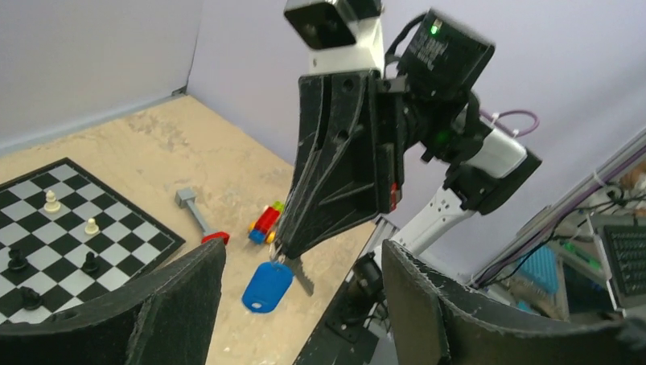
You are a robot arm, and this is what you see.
Q: The spot at pixel (x=617, y=78) is how far from the camera?
1. 63.0 centimetres 2. 89.9 centimetres 3. 128.3 centimetres
A: 1
Q: Estimate how far from the lens the spot at pixel (x=269, y=153) is.
1. 102.6 centimetres 2. 202.0 centimetres
A: 1
Q: What margin of depth does the spot at pixel (x=158, y=107) have over the spot at pixel (x=85, y=57)?
1. 23.3 centimetres 2. 16.4 centimetres 3. 11.5 centimetres
A: 1
Q: Find the distance between the spot at pixel (x=617, y=78) and the spot at pixel (x=130, y=309).
1. 650.6 centimetres 2. 165.2 centimetres 3. 83.3 centimetres 4. 327.9 centimetres
A: 3
Q: Camera distance of the spot at pixel (x=130, y=309)?
1. 15.9 centimetres 2. 3.4 centimetres 3. 34.5 centimetres 4. 7.3 centimetres
A: 4
Q: What depth would a depth sensor at the camera report for the spot at pixel (x=315, y=227)?
1. 21.5 centimetres 2. 45.1 centimetres
A: 1
Q: What's the camera's distance to the spot at pixel (x=47, y=272)?
1. 54.4 centimetres 2. 110.6 centimetres 3. 77.6 centimetres
A: 1
